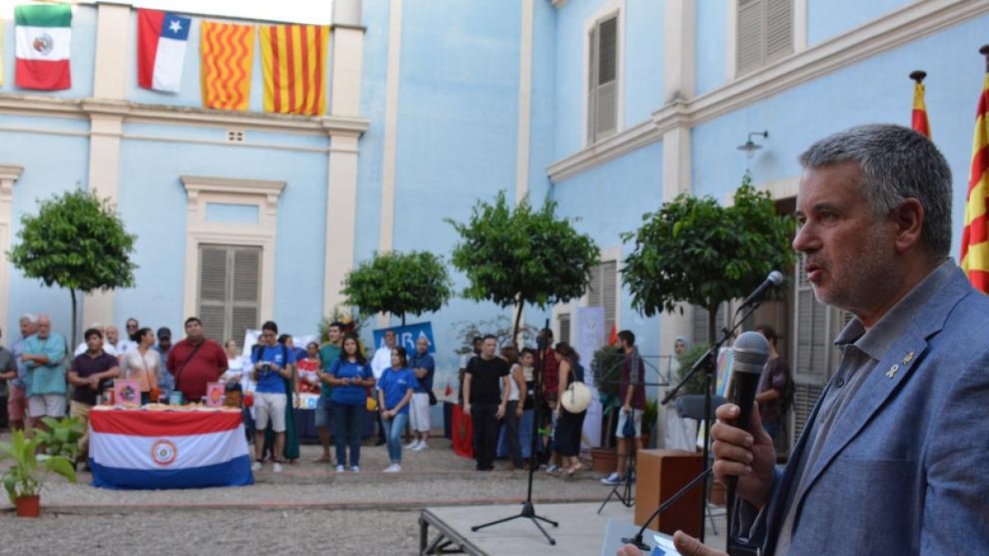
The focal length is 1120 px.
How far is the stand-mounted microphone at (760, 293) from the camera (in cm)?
482.8
